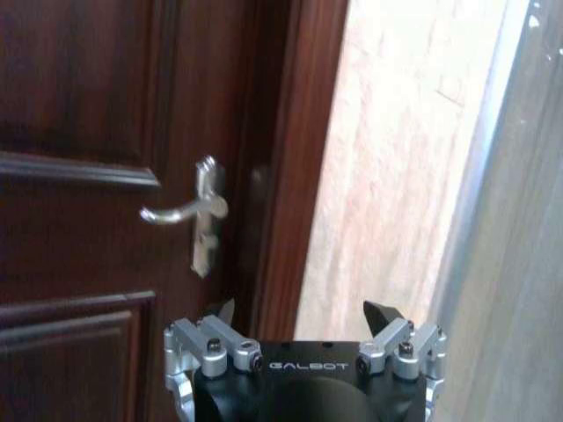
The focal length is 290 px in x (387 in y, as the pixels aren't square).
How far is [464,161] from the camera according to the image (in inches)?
28.78

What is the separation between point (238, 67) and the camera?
438mm

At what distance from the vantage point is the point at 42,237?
35.4 cm

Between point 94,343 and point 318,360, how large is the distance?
41.7 cm

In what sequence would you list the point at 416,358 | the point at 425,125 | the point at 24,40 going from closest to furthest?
1. the point at 416,358
2. the point at 24,40
3. the point at 425,125

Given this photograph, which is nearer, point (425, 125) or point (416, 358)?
point (416, 358)

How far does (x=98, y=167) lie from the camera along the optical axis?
371 millimetres

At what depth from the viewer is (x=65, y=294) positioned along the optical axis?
1.246 feet

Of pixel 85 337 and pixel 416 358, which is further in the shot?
pixel 85 337

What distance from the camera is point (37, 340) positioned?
37.4cm

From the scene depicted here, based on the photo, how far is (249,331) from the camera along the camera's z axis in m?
0.435

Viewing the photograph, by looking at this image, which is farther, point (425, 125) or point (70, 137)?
point (425, 125)

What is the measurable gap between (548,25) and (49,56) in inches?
37.00

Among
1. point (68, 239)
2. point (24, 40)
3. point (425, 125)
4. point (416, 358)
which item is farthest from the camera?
point (425, 125)

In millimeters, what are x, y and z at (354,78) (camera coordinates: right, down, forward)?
(112, -161, 457)

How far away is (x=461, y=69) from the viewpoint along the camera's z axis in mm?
633

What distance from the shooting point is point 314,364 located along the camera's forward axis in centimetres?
12.8

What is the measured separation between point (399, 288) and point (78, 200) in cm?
64.1

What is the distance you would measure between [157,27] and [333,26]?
0.768 ft

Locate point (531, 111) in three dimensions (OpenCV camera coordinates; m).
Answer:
(0.578, -0.178, 0.666)

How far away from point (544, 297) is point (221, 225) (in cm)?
70.9

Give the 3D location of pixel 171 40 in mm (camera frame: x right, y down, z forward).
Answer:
(-153, -175, 387)

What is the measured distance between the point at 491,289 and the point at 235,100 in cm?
70.5
